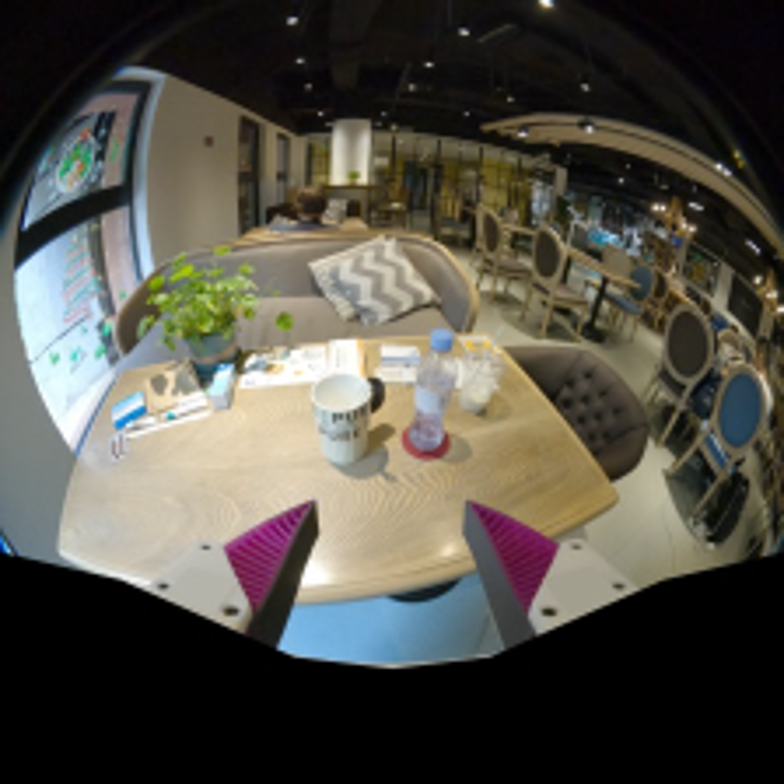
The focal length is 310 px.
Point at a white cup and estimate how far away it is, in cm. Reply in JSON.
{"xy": [344, 435], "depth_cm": 45.0}
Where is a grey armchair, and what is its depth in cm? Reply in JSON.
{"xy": [600, 407], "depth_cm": 87.2}
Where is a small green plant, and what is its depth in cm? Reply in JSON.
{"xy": [190, 302], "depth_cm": 53.9}
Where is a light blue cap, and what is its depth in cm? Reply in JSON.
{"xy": [439, 337], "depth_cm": 41.7}
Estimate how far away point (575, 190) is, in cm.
510.5
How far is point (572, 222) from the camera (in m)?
5.391
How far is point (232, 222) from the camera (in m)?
2.744
